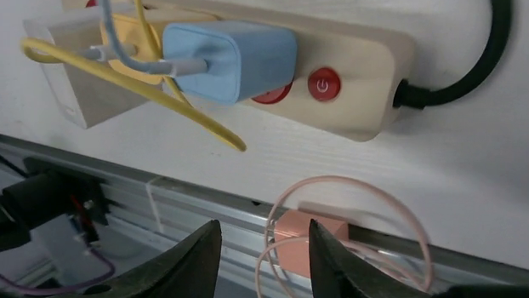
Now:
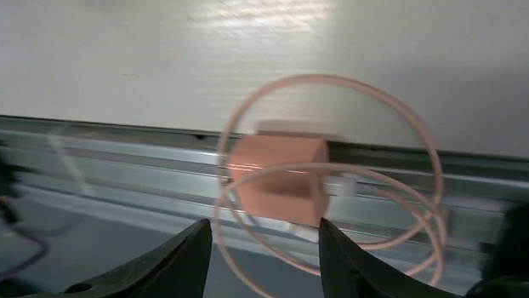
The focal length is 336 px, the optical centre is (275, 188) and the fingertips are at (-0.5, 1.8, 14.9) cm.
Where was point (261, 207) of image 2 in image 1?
[293, 265]
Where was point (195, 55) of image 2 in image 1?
[262, 150]
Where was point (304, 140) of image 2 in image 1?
[331, 220]
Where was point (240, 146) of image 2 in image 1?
[284, 216]
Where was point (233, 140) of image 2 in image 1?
[280, 211]
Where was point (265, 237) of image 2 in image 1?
[294, 290]
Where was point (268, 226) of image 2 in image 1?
[296, 282]
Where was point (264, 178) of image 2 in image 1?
[298, 243]
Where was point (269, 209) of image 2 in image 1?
[298, 268]
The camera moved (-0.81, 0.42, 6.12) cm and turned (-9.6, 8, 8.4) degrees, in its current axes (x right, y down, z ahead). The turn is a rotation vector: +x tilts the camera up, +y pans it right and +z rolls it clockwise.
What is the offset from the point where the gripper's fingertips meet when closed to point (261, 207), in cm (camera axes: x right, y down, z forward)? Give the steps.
In image 1: (293, 265)
Lens distortion: small
With the camera's turn undone = (293, 265) rotated by (9.6, -8, -8.4) degrees = (253, 208)
Shift in x = 253 − 261 = -8 px, too small to triangulate
Depth ≈ 17.5 cm
Right of the camera = (x − centre x) × depth ÷ focal length = (261 − 275) × 17.5 ÷ 336 = -0.7 cm
Down from the camera = (y − centre y) × depth ÷ focal length = (207 − 188) × 17.5 ÷ 336 = 1.0 cm
Offset = (right, down, depth) − fingertips = (-0.7, 1.0, 17.5) − (-0.5, 1.8, 14.9) = (-0.2, -0.8, 2.6) cm
Would closing now pinch that exact spot? no
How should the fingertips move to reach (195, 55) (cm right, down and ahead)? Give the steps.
In image 1: (262, 150)
Lens distortion: small
With the camera's turn undone = (262, 150) rotated by (9.6, -8, -8.4) degrees = (203, 96)
Shift in y = 96 − 55 = 41 px
Pixels from centre = 96 − 188 = -92 px
Depth = (focal length × move down − pixels from centre × move ahead) ÷ shift = (336 × 0.42 − (-92) × 6.12) ÷ 41 = (141.12 − (-563.04)) ÷ 41 = 704.16 ÷ 41 = 17.2 cm
Right of the camera = (x − centre x) × depth ÷ focal length = (195 − 275) × 17.2 ÷ 336 = -4.1 cm
Down from the camera = (y − centre y) × depth ÷ focal length = (55 − 188) × 17.2 ÷ 336 = -6.8 cm
Offset = (right, down, depth) − fingertips = (-4.1, -6.8, 17.2) − (-0.5, 1.8, 14.9) = (-3.6, -8.6, 2.3) cm
Would closing now pinch that exact spot? no
